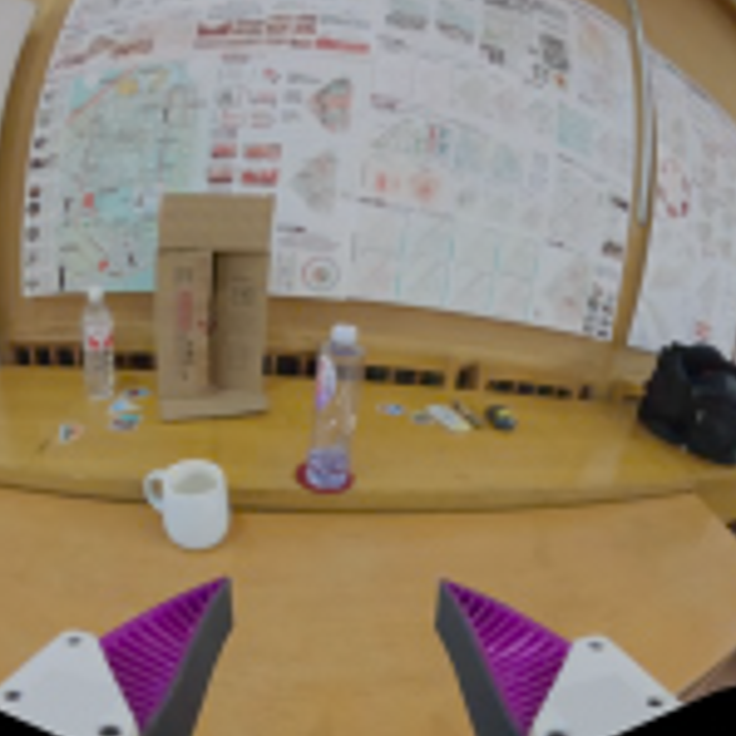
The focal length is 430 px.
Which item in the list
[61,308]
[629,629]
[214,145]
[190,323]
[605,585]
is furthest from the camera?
[61,308]

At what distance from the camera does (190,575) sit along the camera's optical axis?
462mm

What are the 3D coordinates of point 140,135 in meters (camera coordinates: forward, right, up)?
(0.794, -0.507, 0.565)

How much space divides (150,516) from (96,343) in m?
0.38

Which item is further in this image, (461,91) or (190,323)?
(461,91)

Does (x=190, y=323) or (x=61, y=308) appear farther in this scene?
(x=61, y=308)

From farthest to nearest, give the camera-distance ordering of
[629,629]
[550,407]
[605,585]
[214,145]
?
[550,407] → [214,145] → [605,585] → [629,629]

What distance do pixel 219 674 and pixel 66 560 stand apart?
0.27 meters

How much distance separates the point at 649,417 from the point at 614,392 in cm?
21.2

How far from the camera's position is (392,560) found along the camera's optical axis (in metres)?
0.56

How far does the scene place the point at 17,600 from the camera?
33.1cm

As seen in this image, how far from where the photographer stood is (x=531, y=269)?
1.08 m

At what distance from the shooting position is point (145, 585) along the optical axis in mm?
429

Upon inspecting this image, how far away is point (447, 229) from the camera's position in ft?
3.31

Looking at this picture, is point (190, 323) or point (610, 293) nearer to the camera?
point (190, 323)

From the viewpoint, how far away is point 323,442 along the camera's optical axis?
59.0cm

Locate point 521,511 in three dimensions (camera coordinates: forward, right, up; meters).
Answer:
(0.710, 0.279, -0.247)

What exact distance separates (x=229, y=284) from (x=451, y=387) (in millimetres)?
617

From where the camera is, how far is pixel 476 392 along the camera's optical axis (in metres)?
1.12

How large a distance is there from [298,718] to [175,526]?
0.29 m

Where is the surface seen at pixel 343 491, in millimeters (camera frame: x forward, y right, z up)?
(619, -35, -181)

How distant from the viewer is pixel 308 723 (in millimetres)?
305

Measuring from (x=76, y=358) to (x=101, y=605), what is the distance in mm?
799
